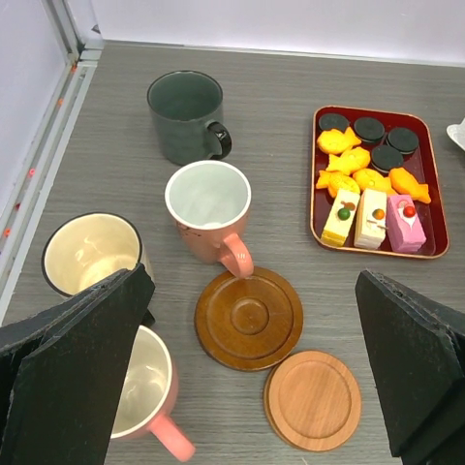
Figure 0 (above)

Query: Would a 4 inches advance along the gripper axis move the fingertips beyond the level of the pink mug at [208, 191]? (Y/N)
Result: N.
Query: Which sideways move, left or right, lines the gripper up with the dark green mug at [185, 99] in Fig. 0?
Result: Left.
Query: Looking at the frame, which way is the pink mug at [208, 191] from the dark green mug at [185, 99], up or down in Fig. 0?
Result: Down.
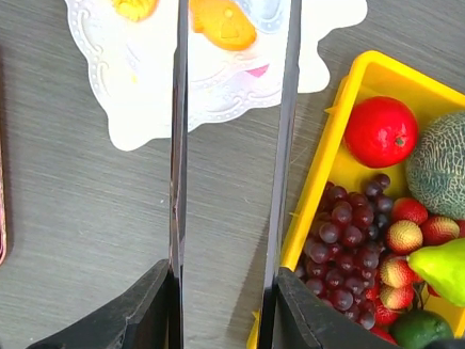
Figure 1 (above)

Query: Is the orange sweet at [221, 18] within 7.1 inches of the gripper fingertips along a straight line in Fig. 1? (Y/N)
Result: N.
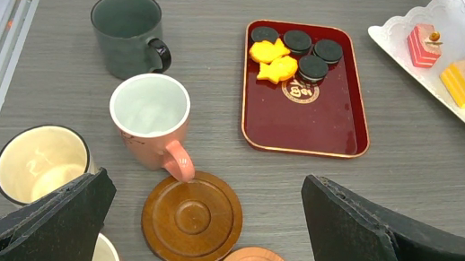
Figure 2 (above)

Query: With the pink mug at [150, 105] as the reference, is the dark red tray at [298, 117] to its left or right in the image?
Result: Right.
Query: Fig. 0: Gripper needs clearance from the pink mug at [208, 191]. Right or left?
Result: Right.
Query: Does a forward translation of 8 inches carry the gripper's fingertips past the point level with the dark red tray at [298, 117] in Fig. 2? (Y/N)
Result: N.
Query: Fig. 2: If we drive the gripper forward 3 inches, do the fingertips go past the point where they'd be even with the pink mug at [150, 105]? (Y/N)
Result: N.
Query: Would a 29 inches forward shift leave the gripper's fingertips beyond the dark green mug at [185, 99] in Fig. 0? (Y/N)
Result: Y.
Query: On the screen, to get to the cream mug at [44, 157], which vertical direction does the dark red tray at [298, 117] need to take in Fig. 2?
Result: Down.
